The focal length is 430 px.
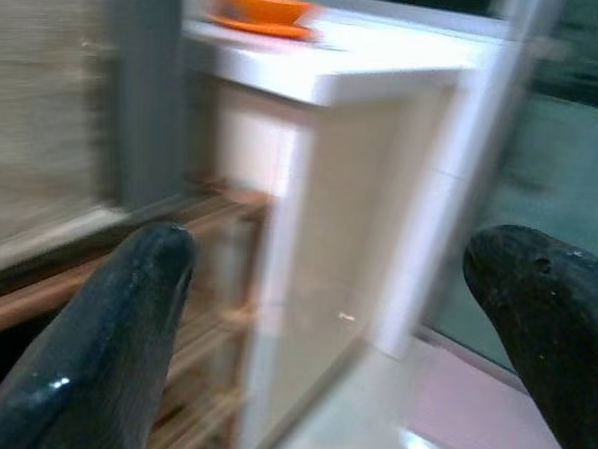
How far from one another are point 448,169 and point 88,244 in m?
0.76

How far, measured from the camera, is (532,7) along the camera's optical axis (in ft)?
2.63

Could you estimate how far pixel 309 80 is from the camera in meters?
0.46

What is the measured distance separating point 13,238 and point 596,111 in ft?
3.47

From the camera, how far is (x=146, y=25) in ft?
1.08

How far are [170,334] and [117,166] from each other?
1.001 feet

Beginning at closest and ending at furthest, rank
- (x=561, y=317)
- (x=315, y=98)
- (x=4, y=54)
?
(x=561, y=317) < (x=4, y=54) < (x=315, y=98)

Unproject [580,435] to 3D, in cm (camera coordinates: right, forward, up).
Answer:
(4.6, 7.0, -3.4)

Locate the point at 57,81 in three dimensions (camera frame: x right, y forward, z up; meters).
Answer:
(-0.168, 0.288, 0.099)

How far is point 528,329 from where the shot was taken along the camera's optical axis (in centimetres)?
7.9

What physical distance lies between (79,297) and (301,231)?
0.52 meters

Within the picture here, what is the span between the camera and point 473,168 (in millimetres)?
902

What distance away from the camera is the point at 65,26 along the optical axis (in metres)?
0.28

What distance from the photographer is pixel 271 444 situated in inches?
34.07

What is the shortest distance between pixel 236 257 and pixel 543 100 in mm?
790

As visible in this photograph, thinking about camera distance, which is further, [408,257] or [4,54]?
[408,257]

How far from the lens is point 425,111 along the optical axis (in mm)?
787

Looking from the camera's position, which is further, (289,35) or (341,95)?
(289,35)

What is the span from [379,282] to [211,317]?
1.518 feet

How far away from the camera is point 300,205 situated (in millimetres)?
553

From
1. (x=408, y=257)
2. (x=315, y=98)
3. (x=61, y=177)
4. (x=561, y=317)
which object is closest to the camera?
(x=561, y=317)

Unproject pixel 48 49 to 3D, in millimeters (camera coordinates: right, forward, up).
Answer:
(-166, 275, 116)

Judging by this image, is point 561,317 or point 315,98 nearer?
point 561,317
